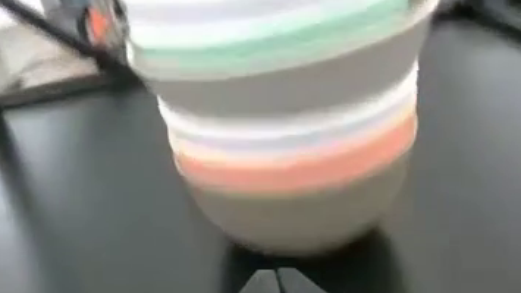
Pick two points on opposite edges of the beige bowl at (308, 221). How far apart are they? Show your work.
Real size ≈ 10.8 cm
Edge pixels: (210, 220), (393, 198)
Size in the image = √((393 − 210)² + (220 − 198)²) = 184 px
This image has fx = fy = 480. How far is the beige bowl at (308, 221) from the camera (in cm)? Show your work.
Depth = focal length × real size / size in the image = 480 × 10.8 / 184 = 28.2 cm
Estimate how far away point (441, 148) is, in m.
0.400
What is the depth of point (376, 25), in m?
0.211
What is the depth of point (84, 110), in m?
0.652
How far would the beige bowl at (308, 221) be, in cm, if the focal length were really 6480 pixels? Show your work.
Depth = focal length × real size / size in the image = 6480 × 10.8 / 184 = 380.3 cm
